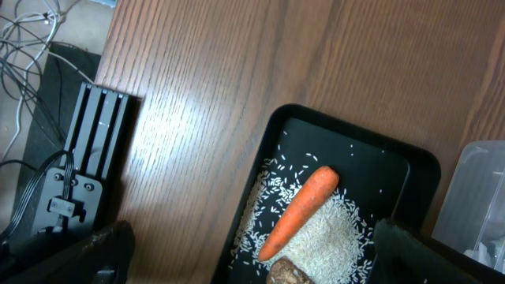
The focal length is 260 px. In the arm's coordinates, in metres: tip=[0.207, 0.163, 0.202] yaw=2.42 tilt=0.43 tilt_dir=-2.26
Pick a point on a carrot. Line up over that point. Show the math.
Carrot: pixel (312, 196)
Going straight down, the gripper lands at: (256, 168)
Offset right in the image ≈ 0.063 m
Offset up in the image ≈ -0.029 m
Image right, in the arm's axes = (cos(yaw), sin(yaw)) = (cos(2.42), sin(2.42)) = (-0.751, 0.661)
Image up, in the arm's axes = (-sin(yaw), cos(yaw)) = (-0.661, -0.751)
Move = offset right × image right + offset up × image up = 0.063 × (-0.751, 0.661) + (-0.029) × (-0.661, -0.751) = (-0.028, 0.063) m
Target = tip + move = (0.207, 0.163) + (-0.028, 0.063) = (0.179, 0.226) m
Length of the move = √((-0.028)² + 0.063²) = 0.069 m
Lined up before moving (within 0.02 m)? 0.069 ≥ 0.02, so no
